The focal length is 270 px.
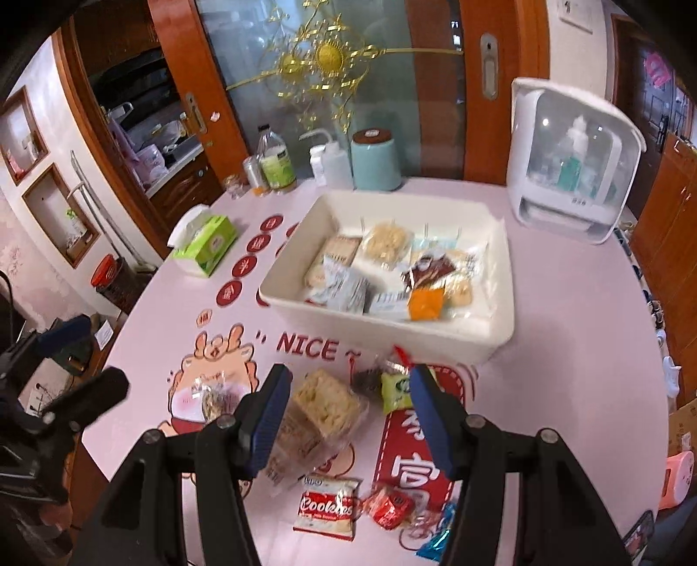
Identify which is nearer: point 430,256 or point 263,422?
point 263,422

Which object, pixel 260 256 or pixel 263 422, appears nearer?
pixel 263 422

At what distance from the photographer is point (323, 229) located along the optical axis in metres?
0.469

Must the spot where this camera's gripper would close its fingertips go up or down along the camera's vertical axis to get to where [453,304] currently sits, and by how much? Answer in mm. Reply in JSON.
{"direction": "up", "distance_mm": 30}

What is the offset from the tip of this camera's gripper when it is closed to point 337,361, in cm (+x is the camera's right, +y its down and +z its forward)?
(-1.7, 4.7, 22.5)

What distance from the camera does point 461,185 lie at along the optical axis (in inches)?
21.87

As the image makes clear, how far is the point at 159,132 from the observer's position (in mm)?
1095

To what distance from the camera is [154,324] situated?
1.516 ft

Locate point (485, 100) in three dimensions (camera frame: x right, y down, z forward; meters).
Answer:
(0.296, -0.434, 0.402)

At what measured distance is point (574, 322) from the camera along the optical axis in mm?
310

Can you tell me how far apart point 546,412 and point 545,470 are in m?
0.301

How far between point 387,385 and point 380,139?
471 millimetres

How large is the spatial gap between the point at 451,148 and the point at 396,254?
1.201 feet

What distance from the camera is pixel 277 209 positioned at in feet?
2.010

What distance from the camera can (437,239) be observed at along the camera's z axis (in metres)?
0.440

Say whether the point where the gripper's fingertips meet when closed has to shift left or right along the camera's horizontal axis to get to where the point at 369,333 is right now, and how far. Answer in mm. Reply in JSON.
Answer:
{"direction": "right", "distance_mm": 23}

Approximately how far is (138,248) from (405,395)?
5.619 feet

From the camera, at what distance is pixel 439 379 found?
314 mm

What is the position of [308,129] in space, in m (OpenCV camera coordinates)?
(-0.108, -0.456, 0.600)

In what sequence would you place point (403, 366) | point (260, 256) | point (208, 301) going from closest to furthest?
point (403, 366) < point (208, 301) < point (260, 256)

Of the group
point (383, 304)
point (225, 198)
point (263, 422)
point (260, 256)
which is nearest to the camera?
point (263, 422)

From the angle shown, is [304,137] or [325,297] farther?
[304,137]

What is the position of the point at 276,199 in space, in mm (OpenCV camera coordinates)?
(-190, -262, 644)

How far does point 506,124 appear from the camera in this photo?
423 mm

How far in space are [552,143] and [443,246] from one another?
0.291 metres

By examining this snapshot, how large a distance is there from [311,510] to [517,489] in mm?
242

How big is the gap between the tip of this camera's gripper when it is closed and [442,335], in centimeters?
16.3
